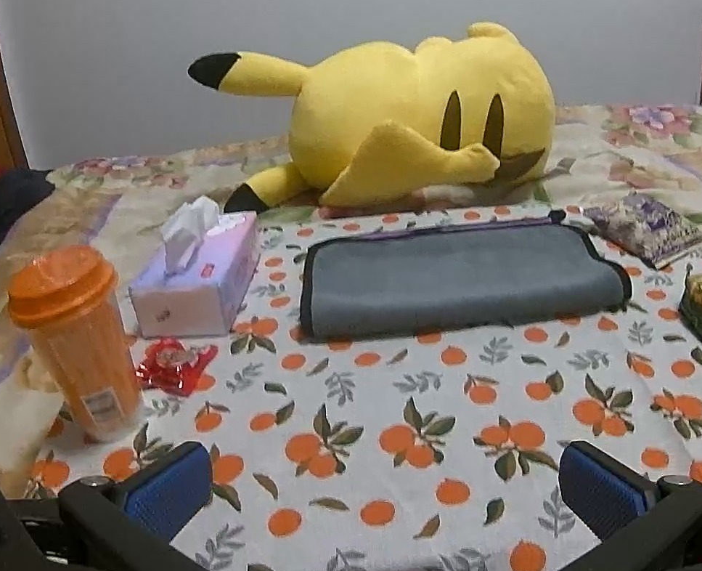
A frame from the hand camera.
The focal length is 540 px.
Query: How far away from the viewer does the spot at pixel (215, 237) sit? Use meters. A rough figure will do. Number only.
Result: 0.52
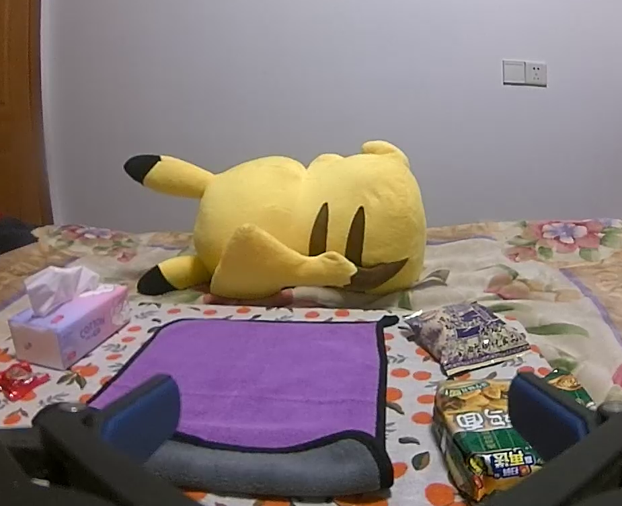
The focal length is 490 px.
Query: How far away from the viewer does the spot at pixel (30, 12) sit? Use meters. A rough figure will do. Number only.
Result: 1.70
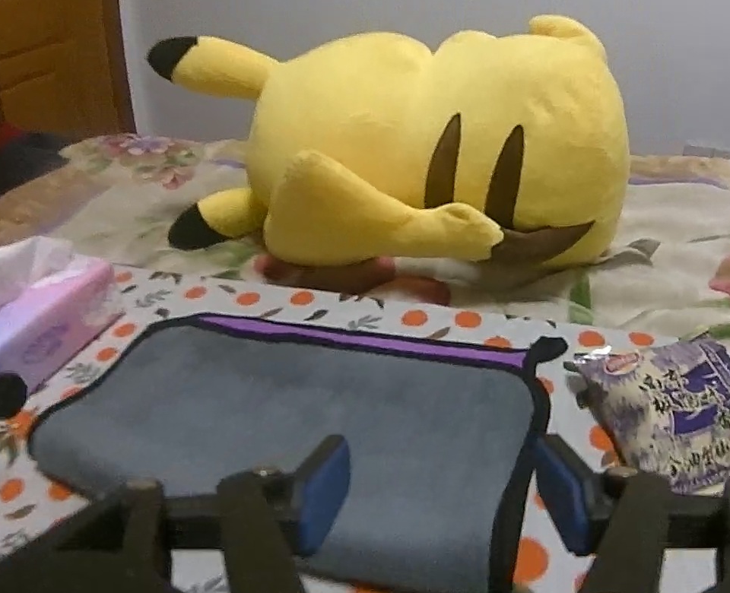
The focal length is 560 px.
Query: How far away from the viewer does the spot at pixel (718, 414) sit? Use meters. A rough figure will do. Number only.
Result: 0.27
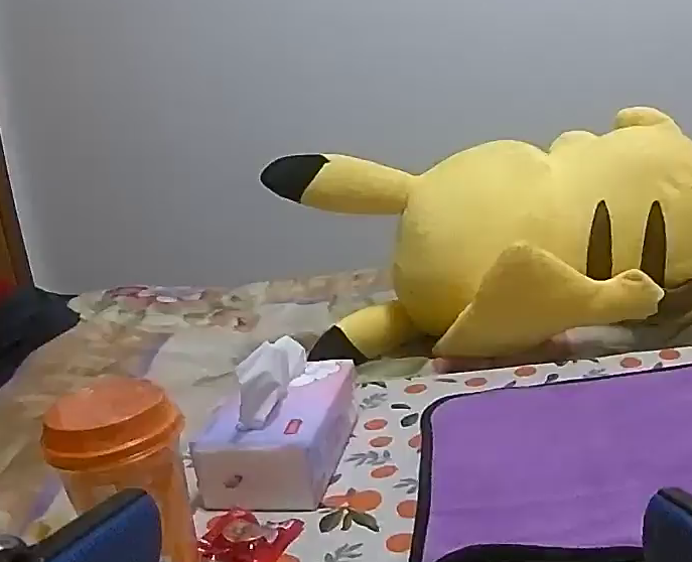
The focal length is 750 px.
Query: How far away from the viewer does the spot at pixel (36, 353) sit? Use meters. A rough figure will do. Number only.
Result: 0.87
